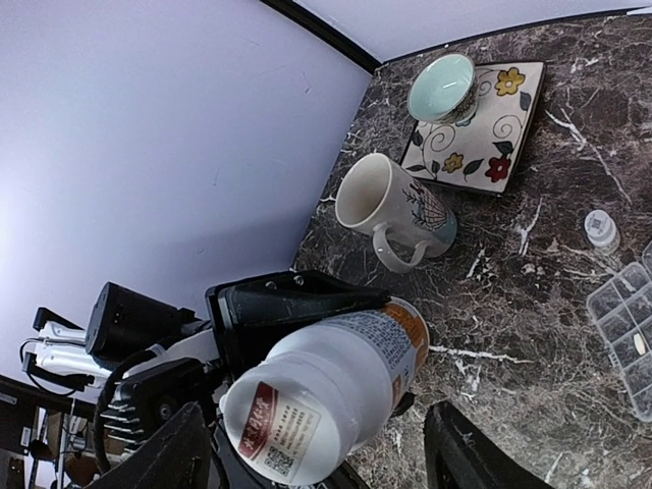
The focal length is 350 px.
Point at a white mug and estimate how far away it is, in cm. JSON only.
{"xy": [383, 204], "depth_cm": 34.8}
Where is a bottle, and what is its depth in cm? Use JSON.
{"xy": [327, 387], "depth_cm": 9.0}
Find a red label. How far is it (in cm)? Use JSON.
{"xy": [257, 432], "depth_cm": 9.3}
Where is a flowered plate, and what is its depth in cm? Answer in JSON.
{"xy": [474, 153], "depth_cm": 42.6}
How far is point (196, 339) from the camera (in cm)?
18.9
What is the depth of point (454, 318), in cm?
38.4
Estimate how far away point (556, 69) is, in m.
0.348
